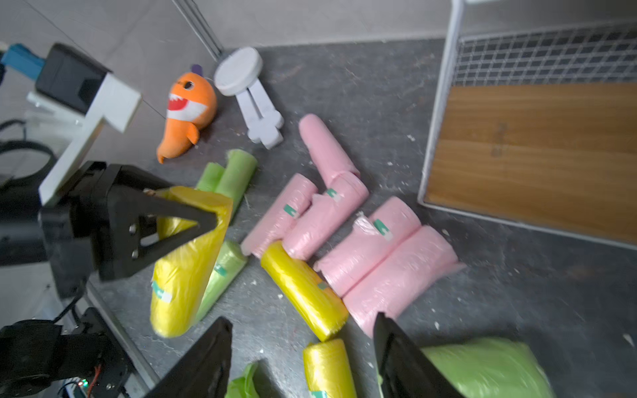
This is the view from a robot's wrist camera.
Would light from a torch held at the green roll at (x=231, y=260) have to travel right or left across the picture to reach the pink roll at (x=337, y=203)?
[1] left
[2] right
[2] right
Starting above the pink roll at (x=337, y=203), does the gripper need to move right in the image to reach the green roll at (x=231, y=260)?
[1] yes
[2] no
[2] no
